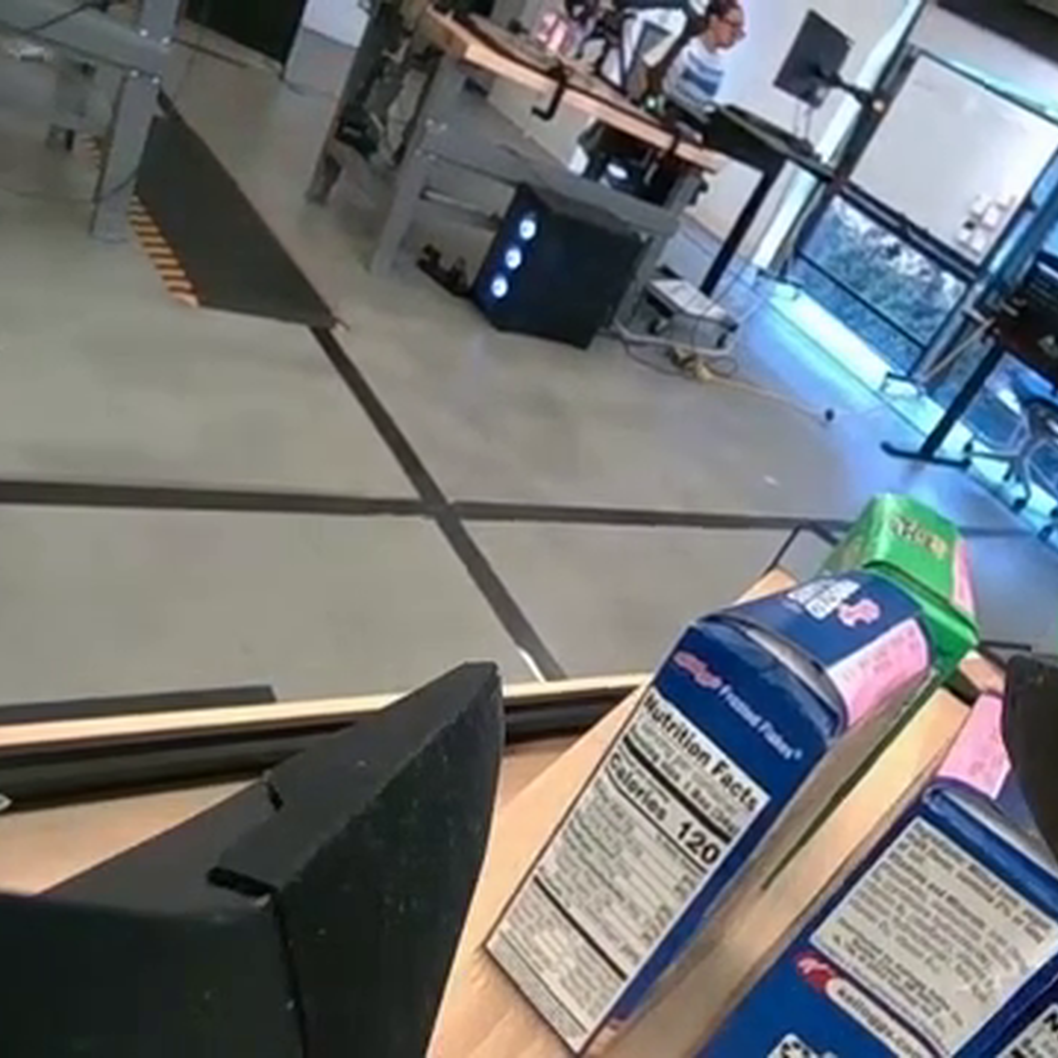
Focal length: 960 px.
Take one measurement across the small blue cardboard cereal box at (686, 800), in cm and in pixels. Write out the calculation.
True span ≈ 14.5 cm
Opposite edges: (522, 992), (878, 577)
Apparent span = √((878 - 522)² + (992 - 577)²) = 547 px
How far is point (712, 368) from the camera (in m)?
3.560
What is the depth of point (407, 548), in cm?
180.8
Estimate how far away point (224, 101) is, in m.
3.309
